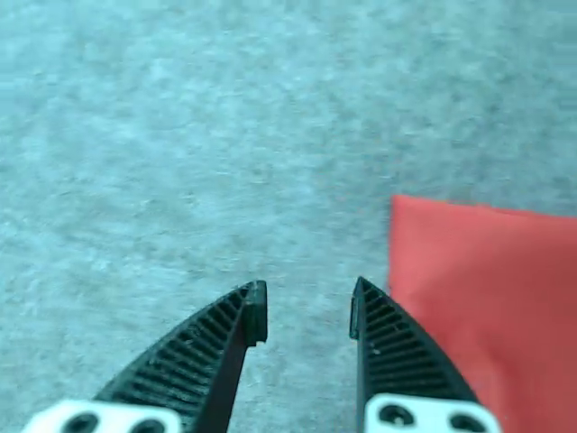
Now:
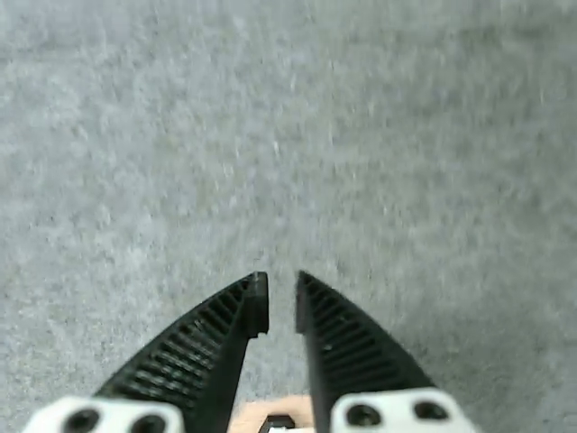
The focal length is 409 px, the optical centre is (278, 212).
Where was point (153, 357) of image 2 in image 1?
on the gripper
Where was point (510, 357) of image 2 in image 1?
out of view
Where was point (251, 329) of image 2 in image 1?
on the gripper
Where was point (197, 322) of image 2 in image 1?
on the gripper
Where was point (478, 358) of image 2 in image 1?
out of view
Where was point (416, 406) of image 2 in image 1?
on the gripper
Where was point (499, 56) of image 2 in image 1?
out of view
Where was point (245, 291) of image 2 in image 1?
on the gripper
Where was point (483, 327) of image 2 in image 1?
out of view
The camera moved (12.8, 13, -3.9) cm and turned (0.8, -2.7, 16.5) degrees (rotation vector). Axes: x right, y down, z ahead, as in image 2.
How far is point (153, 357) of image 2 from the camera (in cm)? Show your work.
Match in image 1: it moves with the camera, so can't triangulate
Estimated depth ≈ 9.2 cm
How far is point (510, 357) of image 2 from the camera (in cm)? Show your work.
Match in image 1: out of view, so can't triangulate
Estimated depth ≈ 23.5 cm
